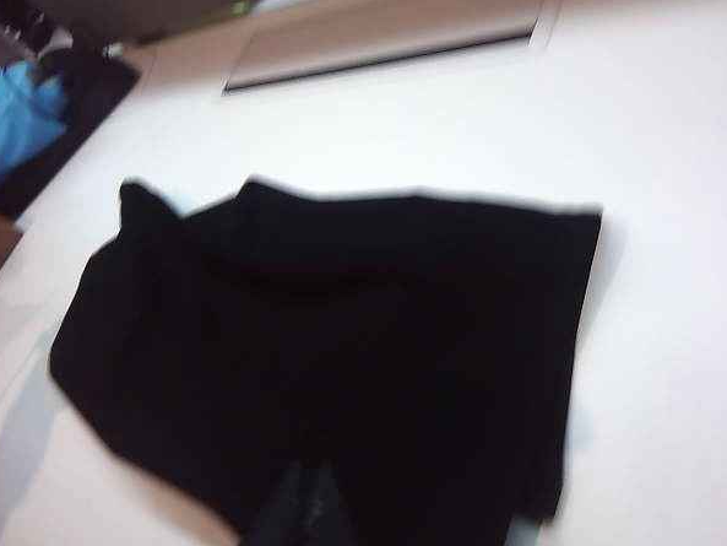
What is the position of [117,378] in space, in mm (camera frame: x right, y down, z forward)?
(-191, 82, 436)

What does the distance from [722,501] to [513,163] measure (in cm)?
22.6

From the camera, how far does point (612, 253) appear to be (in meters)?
0.307

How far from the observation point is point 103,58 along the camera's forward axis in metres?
0.860

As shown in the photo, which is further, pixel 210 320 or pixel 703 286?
pixel 210 320

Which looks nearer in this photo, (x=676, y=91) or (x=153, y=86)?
(x=676, y=91)

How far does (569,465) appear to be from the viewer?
0.265 meters

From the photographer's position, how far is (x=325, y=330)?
0.365 metres

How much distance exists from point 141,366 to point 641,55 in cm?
41.5

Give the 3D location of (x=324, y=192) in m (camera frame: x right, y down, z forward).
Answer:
(-0.033, -0.067, 0.464)

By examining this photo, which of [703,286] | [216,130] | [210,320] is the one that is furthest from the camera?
[216,130]

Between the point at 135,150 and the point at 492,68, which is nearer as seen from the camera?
the point at 492,68

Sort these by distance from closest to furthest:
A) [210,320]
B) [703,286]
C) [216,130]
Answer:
[703,286], [210,320], [216,130]

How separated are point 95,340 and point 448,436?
1.083ft

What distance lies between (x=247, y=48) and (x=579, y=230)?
0.519 m

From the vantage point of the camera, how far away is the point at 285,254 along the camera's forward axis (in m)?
0.403

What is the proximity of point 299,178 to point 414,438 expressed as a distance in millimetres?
274

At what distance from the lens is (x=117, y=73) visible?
2.709 ft

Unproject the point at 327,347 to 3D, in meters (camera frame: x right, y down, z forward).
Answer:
(-0.023, 0.048, 0.357)

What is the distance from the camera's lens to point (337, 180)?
46.3 cm

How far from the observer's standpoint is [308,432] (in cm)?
33.1

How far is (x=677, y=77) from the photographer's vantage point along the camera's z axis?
34.1 centimetres

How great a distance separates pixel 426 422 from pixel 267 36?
53.7cm
